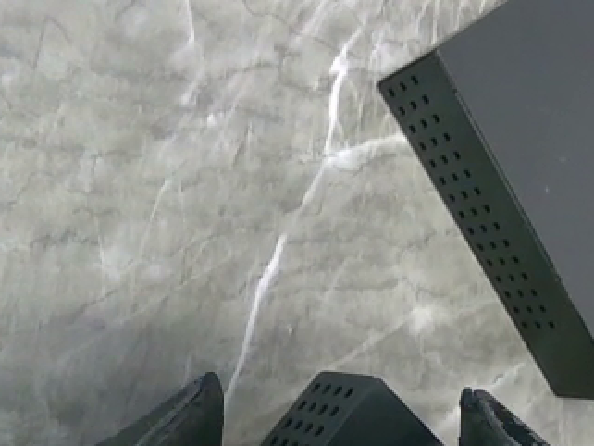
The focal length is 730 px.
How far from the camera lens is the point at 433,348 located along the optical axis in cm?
17.9

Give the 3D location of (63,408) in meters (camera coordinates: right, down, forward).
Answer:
(-0.045, 0.036, 0.141)

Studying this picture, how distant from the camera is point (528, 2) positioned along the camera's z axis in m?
0.17

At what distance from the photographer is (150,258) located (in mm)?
153

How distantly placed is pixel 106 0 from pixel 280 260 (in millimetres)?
64

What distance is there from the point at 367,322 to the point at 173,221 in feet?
0.17

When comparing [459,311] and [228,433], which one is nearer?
[228,433]

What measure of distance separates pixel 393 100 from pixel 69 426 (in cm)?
10.4

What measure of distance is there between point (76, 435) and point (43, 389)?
1.1 centimetres

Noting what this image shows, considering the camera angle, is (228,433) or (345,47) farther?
(345,47)

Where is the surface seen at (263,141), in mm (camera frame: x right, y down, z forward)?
(-7, -18, 167)

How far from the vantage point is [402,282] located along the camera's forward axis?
0.18 metres

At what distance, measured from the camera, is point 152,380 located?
0.15 metres

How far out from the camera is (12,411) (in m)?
0.14

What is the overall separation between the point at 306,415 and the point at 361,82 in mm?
81

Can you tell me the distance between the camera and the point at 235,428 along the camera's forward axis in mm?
155

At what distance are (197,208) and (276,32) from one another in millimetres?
46

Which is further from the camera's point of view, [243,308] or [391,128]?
[391,128]

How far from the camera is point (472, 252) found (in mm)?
188

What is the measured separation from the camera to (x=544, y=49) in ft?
0.58

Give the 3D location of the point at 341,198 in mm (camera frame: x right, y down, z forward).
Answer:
(11, -5, 174)
